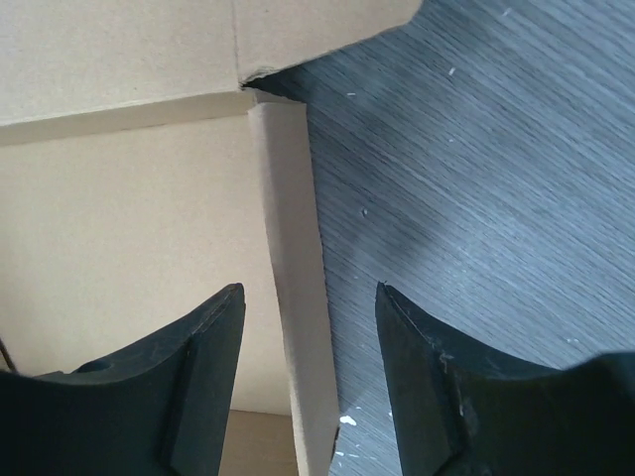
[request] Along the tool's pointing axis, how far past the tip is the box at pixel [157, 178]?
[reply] Approx. 78 mm
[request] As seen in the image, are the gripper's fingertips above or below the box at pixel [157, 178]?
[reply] Below
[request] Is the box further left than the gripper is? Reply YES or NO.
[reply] YES
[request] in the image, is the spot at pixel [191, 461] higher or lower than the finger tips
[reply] Lower
